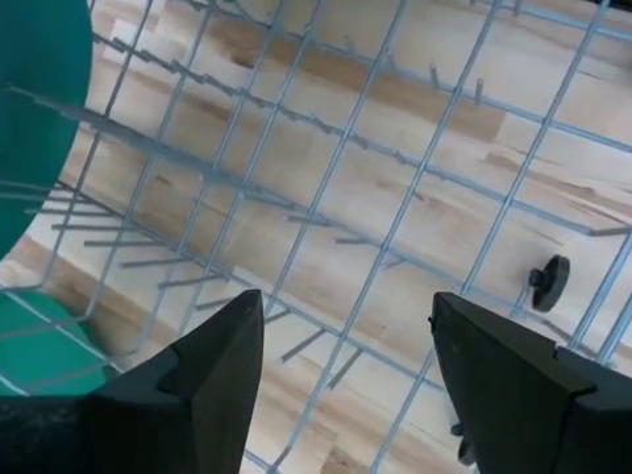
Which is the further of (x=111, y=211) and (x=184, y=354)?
(x=111, y=211)

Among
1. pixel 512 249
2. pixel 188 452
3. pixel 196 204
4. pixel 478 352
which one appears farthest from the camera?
pixel 196 204

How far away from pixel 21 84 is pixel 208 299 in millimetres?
240

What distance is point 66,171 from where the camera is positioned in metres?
0.472

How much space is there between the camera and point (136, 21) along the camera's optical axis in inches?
17.65

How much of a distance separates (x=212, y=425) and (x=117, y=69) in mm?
483

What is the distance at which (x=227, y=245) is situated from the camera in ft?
1.366

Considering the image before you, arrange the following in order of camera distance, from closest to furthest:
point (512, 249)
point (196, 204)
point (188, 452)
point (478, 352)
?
point (188, 452) → point (478, 352) → point (512, 249) → point (196, 204)

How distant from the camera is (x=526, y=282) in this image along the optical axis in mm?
339

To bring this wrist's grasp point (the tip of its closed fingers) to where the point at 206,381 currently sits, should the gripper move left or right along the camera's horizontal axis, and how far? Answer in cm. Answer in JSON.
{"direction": "left", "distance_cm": 2.6}

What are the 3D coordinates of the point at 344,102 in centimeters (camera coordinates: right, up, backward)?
(2.5, 12.1, -38.4)

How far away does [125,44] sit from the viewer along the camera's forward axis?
0.448m

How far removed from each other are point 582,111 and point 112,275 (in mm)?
466

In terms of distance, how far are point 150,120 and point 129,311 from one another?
20.2cm

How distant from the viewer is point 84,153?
1.528 feet

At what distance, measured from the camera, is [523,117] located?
342 mm

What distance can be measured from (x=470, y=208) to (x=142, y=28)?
379mm

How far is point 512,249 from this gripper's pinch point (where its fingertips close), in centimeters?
27.7

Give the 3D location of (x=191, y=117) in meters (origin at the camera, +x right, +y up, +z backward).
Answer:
(-0.126, 0.120, -0.429)

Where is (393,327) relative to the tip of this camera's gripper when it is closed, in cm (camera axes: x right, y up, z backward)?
(5.7, -5.9, -26.0)

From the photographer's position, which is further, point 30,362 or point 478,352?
point 30,362

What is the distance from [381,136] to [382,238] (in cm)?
9.0

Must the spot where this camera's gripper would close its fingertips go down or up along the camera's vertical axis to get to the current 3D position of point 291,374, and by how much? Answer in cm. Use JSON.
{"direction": "down", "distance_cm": 10.9}

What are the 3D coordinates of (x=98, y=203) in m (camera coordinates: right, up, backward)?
(-0.237, 0.036, -0.458)

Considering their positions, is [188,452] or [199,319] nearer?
[188,452]

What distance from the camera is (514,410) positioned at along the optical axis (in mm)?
71

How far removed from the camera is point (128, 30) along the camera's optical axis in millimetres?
451
